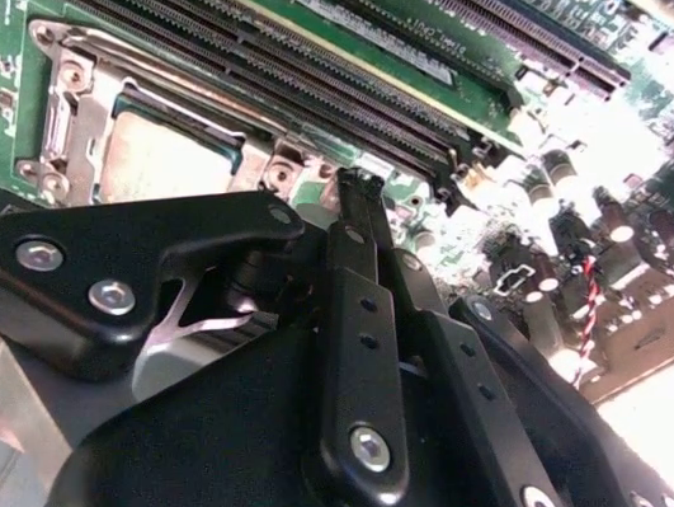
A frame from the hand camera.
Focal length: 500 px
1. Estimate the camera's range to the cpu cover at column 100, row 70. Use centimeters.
14.2 cm
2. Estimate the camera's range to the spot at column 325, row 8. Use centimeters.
11.6 cm
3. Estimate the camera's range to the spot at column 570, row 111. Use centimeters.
14.5 cm
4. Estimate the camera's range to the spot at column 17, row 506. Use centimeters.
16.9 cm
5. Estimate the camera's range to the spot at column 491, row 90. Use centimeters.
13.7 cm
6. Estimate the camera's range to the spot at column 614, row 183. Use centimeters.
16.0 cm
